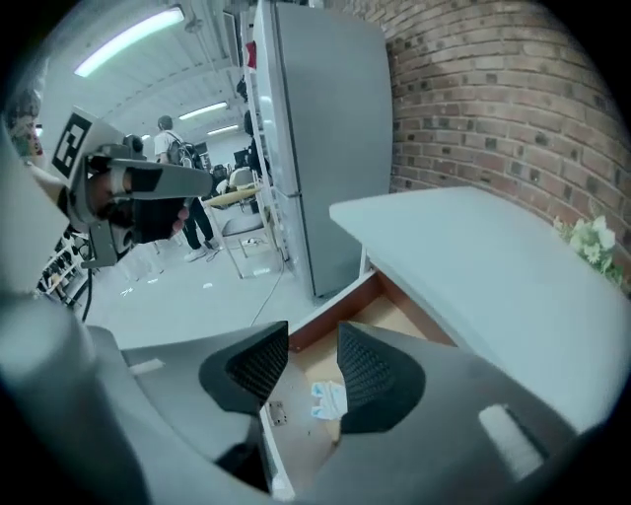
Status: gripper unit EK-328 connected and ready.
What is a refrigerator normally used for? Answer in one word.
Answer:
Cooling
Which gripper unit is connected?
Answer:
Unit EK-328
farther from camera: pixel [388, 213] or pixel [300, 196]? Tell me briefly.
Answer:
Of pixel [388, 213] and pixel [300, 196], the more distant from the viewpoint is pixel [300, 196].
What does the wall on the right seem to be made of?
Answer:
It seems to be made of brick.
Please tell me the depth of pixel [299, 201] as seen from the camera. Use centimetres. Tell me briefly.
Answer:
Looking through the camera, pixel [299, 201] is about 58.7 centimeters away.
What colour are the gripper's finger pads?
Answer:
The finger pads are black.
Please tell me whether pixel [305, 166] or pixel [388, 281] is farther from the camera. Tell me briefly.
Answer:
Between pixel [305, 166] and pixel [388, 281], the greater distance from the camera belongs to pixel [305, 166].
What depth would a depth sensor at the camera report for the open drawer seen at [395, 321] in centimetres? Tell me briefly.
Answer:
The open drawer seen at [395, 321] lies at roughly 28.6 centimeters from the camera.
